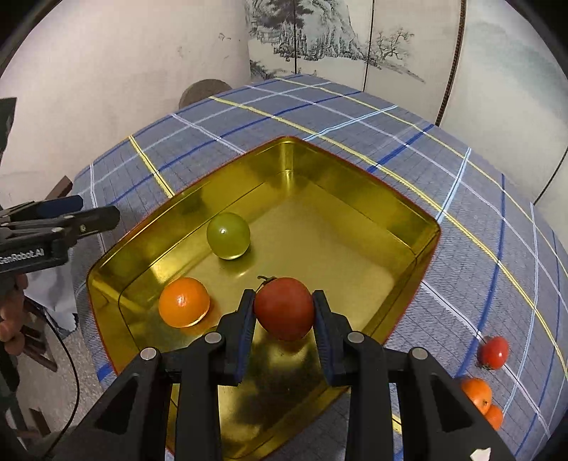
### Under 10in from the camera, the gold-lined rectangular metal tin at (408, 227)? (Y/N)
Y

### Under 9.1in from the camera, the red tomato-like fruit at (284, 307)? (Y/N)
Y

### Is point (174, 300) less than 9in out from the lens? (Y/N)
Y

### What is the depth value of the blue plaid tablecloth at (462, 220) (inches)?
8.0in

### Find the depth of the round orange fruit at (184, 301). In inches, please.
5.1in

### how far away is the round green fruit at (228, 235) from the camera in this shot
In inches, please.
6.3in

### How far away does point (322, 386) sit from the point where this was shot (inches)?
4.9in

